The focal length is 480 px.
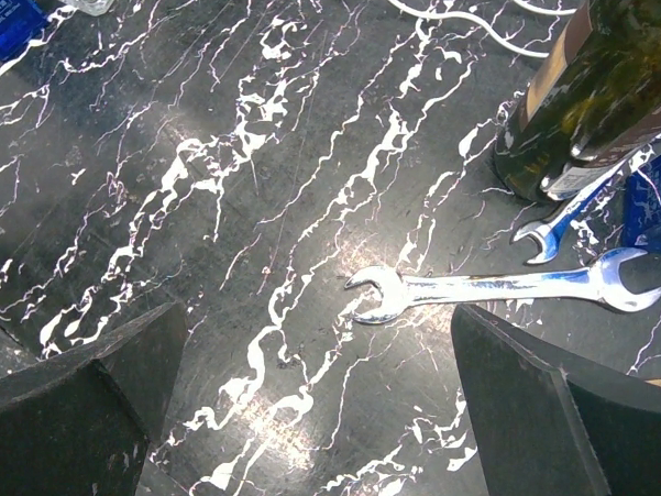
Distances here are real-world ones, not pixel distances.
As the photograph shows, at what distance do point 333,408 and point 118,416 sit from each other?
0.26 meters

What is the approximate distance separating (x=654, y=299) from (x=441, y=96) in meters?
0.22

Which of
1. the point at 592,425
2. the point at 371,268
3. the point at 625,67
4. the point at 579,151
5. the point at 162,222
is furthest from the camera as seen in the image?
the point at 162,222

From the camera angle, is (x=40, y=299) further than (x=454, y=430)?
Yes

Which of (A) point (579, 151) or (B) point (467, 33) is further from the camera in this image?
(B) point (467, 33)

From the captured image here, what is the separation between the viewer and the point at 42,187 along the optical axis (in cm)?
39.8

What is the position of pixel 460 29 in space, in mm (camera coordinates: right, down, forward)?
(109, -184, 401)

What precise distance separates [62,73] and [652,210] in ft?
1.60

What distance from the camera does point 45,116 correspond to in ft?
1.35

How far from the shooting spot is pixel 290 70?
404 mm

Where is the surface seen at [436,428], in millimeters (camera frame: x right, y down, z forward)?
(75, 128, 339)

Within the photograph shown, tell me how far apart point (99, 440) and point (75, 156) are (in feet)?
1.22

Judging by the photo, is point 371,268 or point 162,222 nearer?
point 371,268

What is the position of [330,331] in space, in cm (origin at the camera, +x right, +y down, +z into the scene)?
(0.0, 6.3, 35.8)

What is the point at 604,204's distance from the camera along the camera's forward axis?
14.37 inches

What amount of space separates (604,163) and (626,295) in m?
0.12

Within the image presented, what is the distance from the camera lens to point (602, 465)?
7.1cm

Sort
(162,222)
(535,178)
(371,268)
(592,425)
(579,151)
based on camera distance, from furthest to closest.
(162,222), (371,268), (535,178), (579,151), (592,425)

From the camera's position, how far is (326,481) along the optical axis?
0.34 m

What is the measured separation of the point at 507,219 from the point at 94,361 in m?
0.33

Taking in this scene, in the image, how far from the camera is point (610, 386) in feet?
0.26

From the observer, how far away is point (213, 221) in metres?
0.38

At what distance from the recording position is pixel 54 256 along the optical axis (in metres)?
0.39
